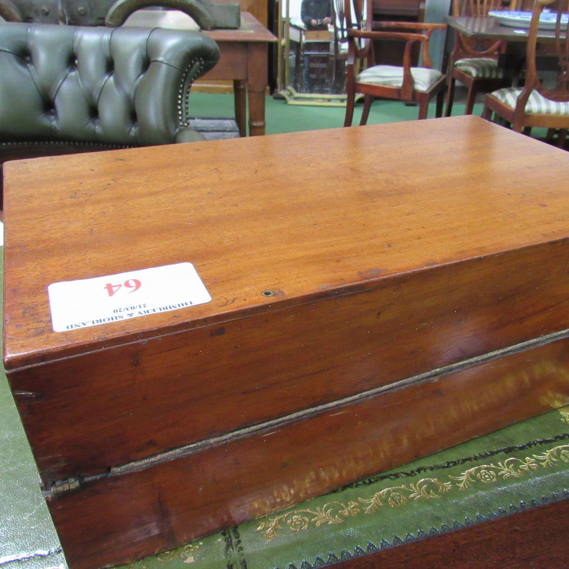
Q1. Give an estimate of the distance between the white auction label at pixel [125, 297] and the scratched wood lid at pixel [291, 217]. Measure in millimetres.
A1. 106 mm

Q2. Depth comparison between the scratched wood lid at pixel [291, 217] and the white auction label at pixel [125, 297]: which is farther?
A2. the scratched wood lid

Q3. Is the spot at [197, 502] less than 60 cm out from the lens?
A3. yes

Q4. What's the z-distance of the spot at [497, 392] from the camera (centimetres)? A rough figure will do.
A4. 42 cm

